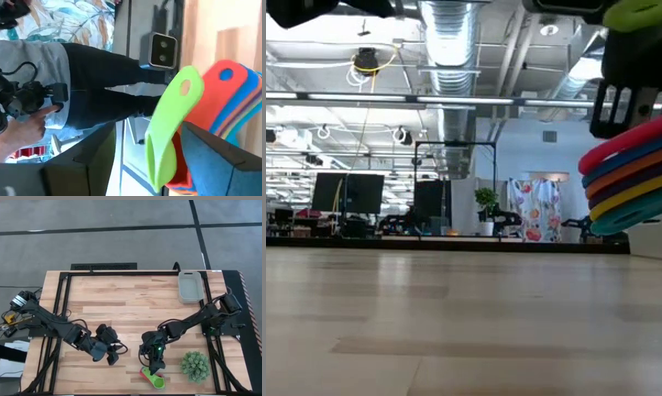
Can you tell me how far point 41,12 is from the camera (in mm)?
1907

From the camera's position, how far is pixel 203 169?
7.6cm

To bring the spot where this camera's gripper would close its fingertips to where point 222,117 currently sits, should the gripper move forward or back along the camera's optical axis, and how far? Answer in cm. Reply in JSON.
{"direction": "forward", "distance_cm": 1.9}

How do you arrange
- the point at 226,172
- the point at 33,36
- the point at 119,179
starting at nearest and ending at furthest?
the point at 226,172 < the point at 119,179 < the point at 33,36

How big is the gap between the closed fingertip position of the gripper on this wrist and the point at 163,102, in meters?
0.03

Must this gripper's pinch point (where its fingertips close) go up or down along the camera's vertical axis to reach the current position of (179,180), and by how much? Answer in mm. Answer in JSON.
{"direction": "down", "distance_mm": 51}

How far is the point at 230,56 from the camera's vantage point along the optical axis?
0.618 ft

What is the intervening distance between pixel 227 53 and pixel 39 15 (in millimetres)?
2200

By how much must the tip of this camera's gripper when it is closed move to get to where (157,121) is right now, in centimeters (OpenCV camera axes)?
(0.8, -0.3, 2.1)

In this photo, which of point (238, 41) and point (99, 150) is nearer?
point (99, 150)

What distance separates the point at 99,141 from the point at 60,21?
2294 millimetres

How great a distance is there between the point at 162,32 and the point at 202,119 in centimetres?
14.5

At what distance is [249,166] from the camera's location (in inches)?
2.22

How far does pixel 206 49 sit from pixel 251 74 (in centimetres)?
10.0

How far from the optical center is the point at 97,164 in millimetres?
67

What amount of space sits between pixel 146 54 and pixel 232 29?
3.89 inches

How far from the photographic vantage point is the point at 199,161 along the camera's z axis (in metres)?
0.08

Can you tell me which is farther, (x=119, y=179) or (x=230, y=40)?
(x=119, y=179)

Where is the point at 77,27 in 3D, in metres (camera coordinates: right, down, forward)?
(-0.649, -0.846, 2.141)

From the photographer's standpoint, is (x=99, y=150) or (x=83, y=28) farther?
(x=83, y=28)

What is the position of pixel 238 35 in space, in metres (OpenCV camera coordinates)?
(0.112, -0.065, 0.182)

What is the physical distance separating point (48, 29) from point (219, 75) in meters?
2.25

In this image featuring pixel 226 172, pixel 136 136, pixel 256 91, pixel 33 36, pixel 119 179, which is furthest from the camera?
pixel 33 36

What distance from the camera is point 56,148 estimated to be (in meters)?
1.32

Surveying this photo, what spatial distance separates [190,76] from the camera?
104mm

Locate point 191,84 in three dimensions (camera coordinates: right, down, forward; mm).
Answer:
(35, -8, 100)

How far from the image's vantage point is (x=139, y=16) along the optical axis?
178.7 centimetres
